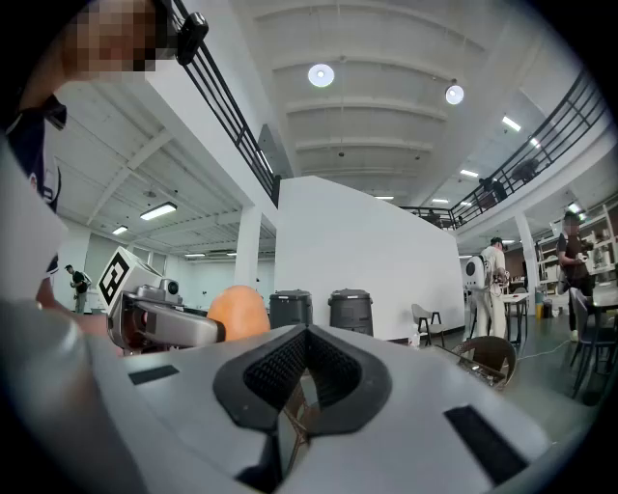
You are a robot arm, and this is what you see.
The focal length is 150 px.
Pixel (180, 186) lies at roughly 1.71 metres from the camera.
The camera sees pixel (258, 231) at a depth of 2.12 metres.
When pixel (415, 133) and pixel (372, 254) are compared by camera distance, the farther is pixel (415, 133).
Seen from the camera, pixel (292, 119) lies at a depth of 3.66 metres.
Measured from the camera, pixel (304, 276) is 2.61 metres away.
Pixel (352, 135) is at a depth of 4.21 metres.
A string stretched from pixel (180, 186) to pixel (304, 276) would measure 2.57 metres.
